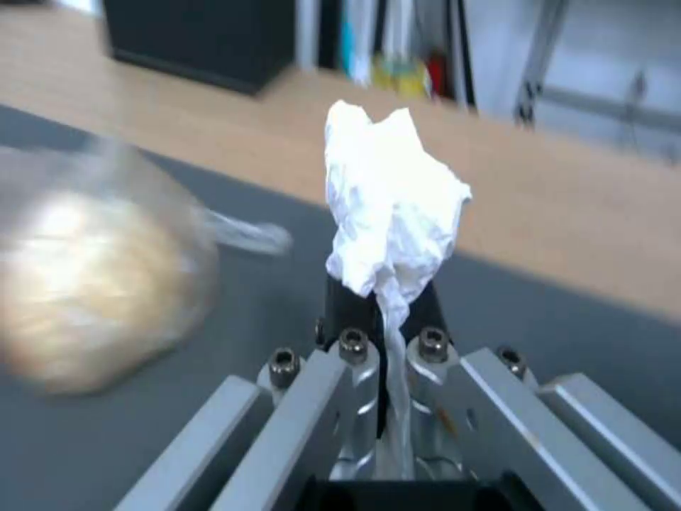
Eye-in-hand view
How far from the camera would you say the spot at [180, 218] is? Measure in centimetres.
19.5
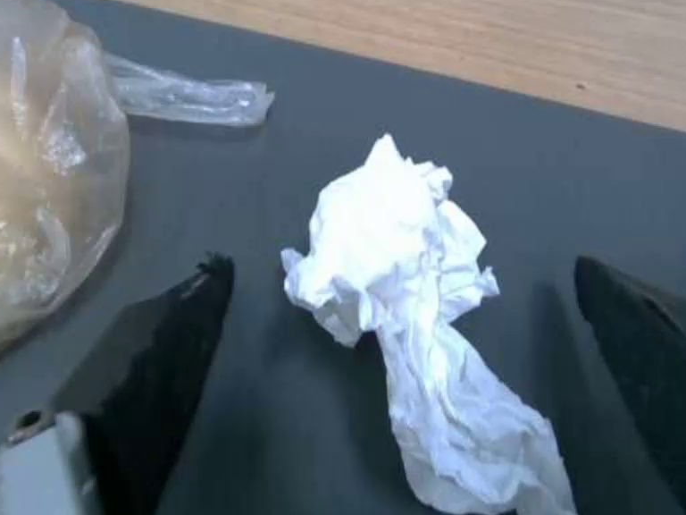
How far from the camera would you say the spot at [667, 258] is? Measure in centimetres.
15.5
